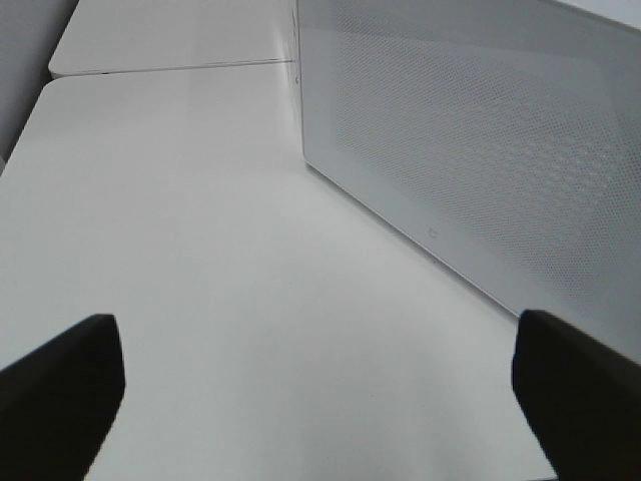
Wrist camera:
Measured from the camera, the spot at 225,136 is 57.6 cm away.
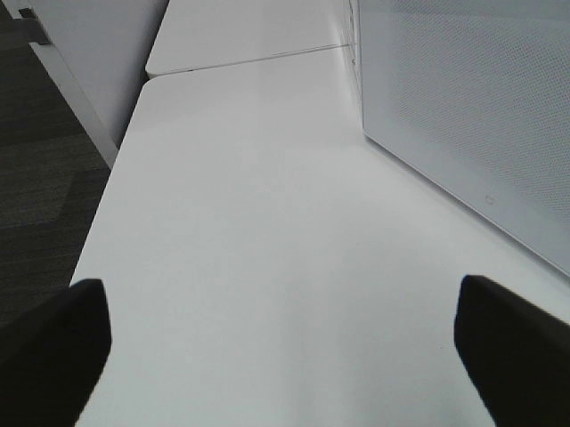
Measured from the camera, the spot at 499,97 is 32.3 cm away.
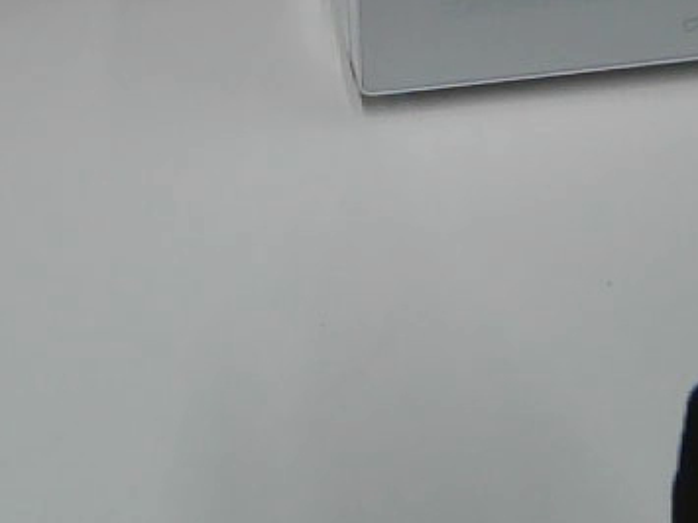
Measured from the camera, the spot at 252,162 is 50.5 cm away.
